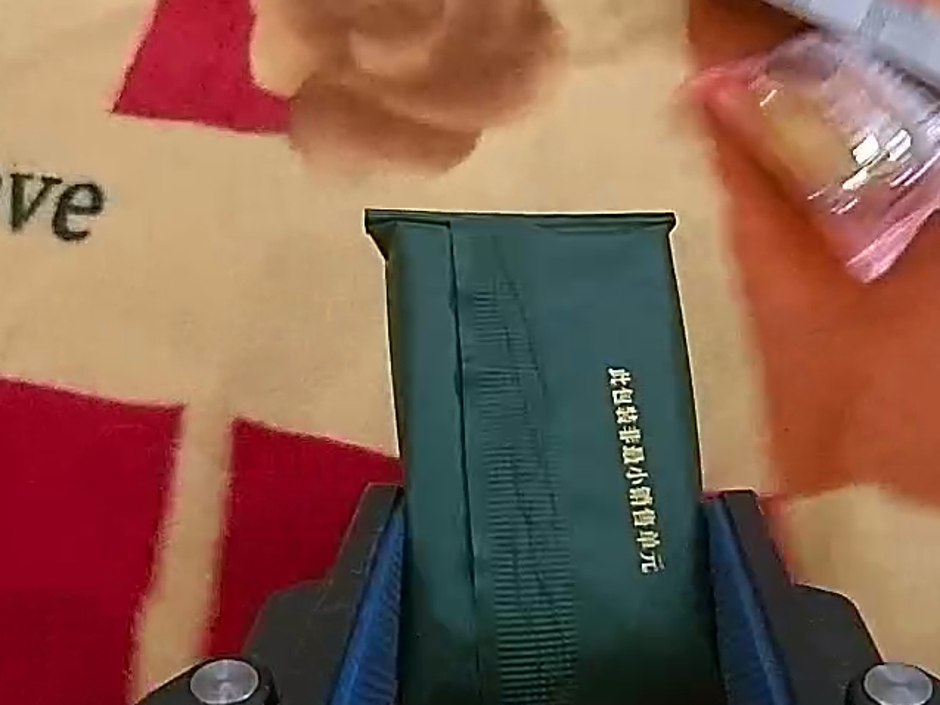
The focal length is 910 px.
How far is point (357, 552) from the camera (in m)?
0.103
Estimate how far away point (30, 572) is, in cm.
15.3
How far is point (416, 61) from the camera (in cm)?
26.7
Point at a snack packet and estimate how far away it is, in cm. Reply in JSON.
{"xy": [869, 149], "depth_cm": 25.0}
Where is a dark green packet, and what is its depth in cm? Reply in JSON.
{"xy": [558, 662], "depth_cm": 10.7}
